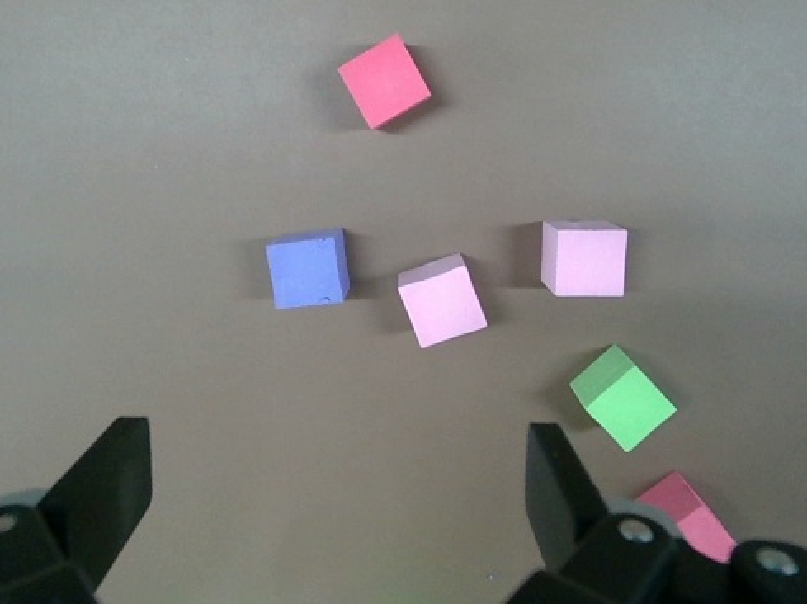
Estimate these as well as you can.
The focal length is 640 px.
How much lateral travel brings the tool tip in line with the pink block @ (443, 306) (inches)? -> 2.6 inches to the right, more or less.
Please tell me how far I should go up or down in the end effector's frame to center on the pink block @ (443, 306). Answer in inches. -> Shift 2.1 inches down.
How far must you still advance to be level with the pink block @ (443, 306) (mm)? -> 400 millimeters more.
